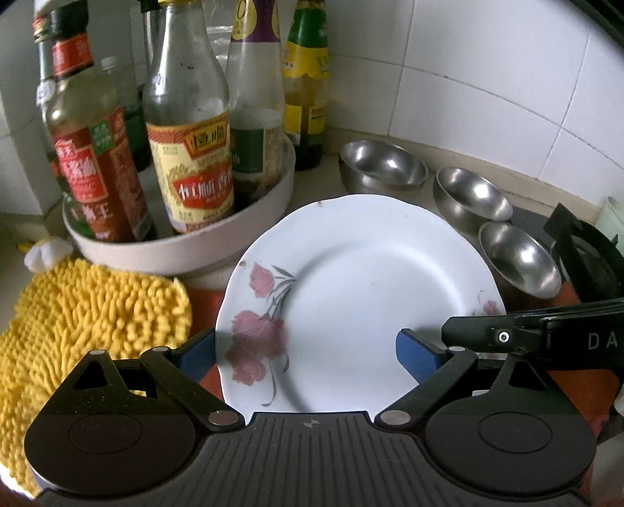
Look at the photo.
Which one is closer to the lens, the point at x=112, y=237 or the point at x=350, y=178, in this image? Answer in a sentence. The point at x=112, y=237 is nearer the lens.
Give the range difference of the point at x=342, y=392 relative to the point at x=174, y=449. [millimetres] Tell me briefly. Something like 91 mm.
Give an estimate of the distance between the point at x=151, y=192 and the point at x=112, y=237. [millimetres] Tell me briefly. approx 136 mm
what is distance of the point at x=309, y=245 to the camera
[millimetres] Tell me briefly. 161 mm or so.
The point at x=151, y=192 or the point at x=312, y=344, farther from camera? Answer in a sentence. The point at x=151, y=192, it's more distant.
